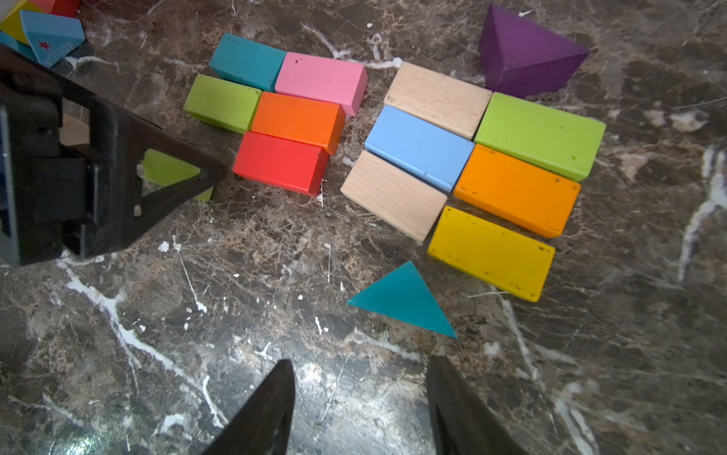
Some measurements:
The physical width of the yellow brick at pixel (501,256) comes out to 2.9 centimeters.
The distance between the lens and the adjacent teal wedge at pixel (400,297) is 12.9 centimeters.
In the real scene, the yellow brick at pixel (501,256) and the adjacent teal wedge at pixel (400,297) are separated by 5.9 centimeters, point to point.
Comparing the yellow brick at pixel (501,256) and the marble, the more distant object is the marble.
